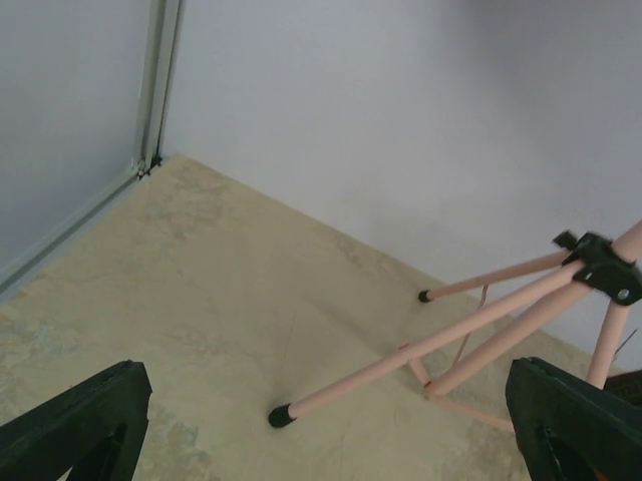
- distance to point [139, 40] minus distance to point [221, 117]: -96 mm
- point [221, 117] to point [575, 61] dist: 452 mm
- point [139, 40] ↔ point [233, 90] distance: 125 mm
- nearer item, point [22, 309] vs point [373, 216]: Point [22, 309]
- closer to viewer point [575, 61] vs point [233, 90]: Point [575, 61]
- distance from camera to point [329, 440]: 404 mm
